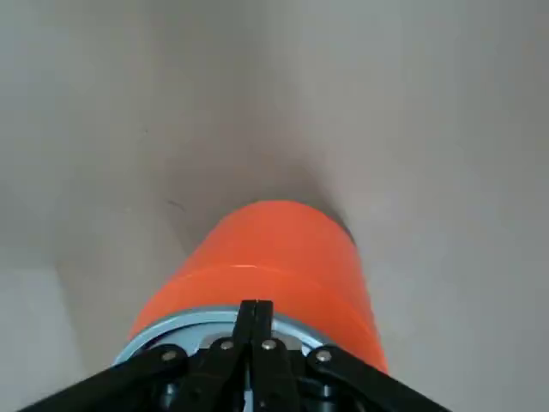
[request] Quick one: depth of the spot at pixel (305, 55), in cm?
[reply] 29.7 centimetres.
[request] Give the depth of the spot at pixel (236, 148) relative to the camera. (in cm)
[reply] 32.5 centimetres.
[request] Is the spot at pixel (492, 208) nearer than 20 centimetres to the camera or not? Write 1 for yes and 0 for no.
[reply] 0
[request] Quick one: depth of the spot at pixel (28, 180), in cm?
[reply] 36.1 centimetres.
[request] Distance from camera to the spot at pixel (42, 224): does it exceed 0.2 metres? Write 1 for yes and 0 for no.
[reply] 1
